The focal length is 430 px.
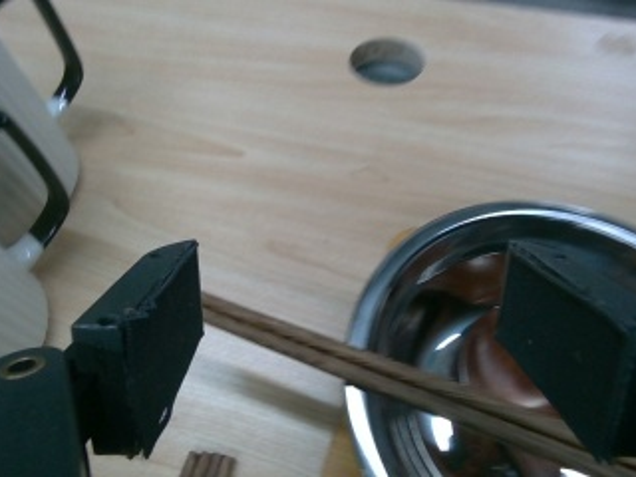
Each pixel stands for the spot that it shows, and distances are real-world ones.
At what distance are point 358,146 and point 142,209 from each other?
12.6cm

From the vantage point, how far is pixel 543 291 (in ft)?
0.27

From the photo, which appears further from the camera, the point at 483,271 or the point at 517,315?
the point at 483,271

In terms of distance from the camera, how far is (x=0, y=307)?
0.16 meters

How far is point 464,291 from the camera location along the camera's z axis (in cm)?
17.6

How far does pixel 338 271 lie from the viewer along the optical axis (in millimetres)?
209

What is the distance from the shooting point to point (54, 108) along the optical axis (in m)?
0.24

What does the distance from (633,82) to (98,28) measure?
37.2 centimetres

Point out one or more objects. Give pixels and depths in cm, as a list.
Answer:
- steel bowl (410,269): 15.6 cm

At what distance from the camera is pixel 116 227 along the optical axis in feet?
0.74

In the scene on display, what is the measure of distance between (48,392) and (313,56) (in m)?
0.28

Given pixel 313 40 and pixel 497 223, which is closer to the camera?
pixel 497 223

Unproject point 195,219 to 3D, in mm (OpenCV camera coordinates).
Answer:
(-64, -10, 227)

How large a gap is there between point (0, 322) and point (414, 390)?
15.5cm

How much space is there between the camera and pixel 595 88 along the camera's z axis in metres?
0.27

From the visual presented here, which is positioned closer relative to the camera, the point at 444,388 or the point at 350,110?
the point at 444,388

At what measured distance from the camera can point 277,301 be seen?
202 mm

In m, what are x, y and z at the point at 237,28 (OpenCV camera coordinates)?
(-0.059, -0.154, 0.315)
